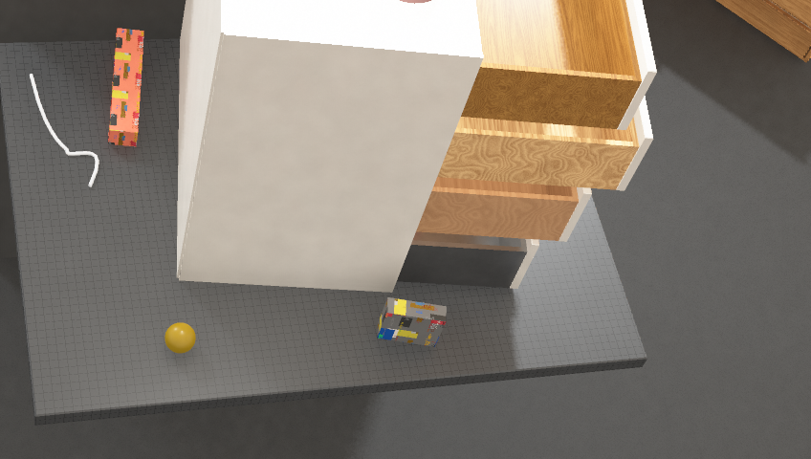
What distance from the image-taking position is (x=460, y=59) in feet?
6.294

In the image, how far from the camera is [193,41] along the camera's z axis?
2252 mm

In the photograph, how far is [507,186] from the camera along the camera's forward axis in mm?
2325

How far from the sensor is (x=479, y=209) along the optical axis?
221.3 centimetres

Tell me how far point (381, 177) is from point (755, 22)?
2.078 metres

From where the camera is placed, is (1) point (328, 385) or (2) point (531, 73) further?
(1) point (328, 385)

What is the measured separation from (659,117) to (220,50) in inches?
78.76

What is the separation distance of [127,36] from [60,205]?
319 millimetres

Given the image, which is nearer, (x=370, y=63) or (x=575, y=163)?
(x=370, y=63)

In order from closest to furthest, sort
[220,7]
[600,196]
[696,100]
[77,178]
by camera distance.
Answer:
[220,7] → [77,178] → [600,196] → [696,100]

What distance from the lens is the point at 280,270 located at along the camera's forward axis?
227.8 cm

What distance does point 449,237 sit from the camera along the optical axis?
7.928 feet

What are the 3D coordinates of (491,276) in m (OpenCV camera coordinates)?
(0.128, 0.071, 2.361)

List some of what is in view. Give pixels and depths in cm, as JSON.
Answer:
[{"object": "ball", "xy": [180, 338], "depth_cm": 218.2}]

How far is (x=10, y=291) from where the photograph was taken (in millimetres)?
3069

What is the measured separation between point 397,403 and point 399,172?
1.095 metres

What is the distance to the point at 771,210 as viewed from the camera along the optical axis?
3.613 m

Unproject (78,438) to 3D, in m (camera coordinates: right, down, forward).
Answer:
(-0.607, 0.388, 2.924)
